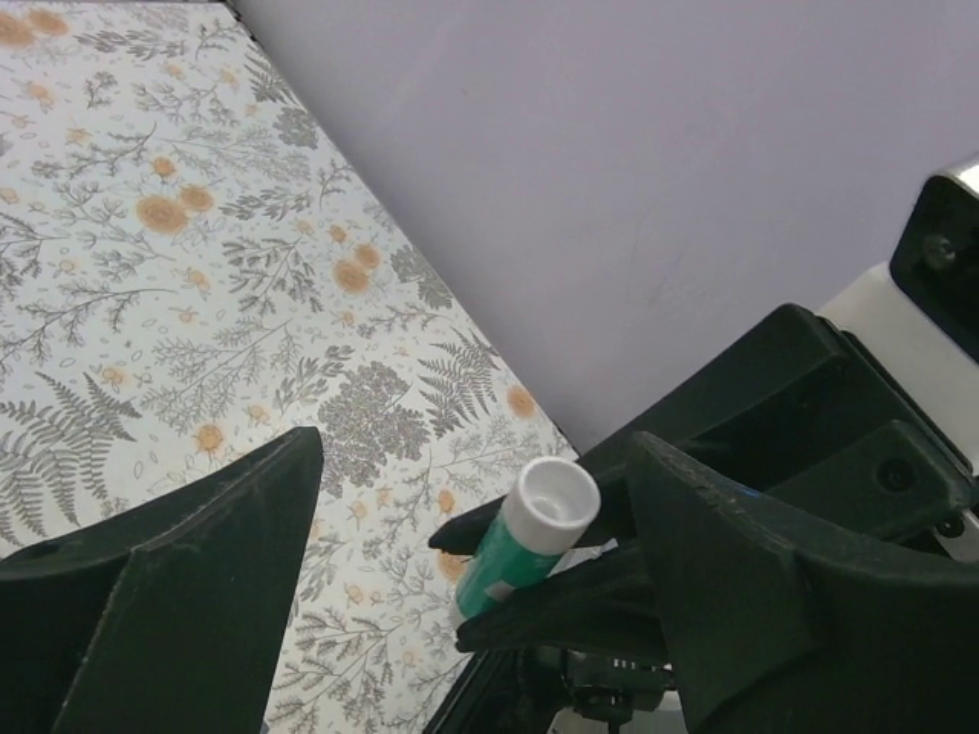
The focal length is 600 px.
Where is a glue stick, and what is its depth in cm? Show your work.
Position in the image: (552, 503)
Opposite edges: (488, 529), (552, 566)
Apparent size = sqrt((552 - 488)**2 + (566 - 529)**2) = 74 px
Real size ~ 1.7 cm
Distance = focal length * real size / apparent size = 600 * 1.7 / 74 = 13.8 cm
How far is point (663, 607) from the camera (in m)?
0.119
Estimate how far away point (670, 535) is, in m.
0.114
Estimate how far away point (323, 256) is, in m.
0.614
